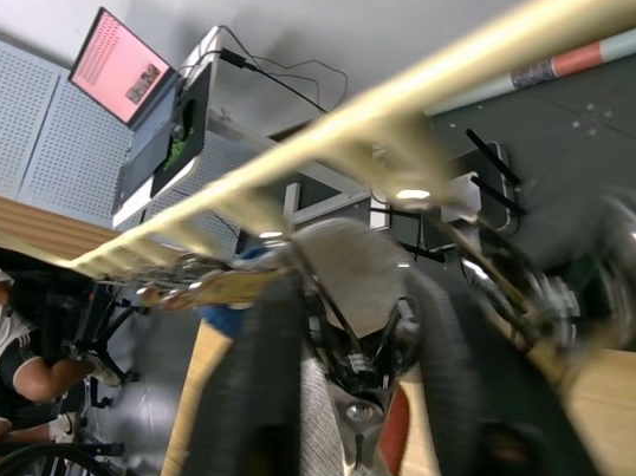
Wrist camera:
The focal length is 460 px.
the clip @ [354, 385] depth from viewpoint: 104 millimeters
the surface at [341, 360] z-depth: 105 millimeters
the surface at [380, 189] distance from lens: 83 millimeters
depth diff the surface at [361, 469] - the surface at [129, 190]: -1190 millimeters
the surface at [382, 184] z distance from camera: 82 millimeters
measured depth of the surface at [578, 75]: 1040 millimeters
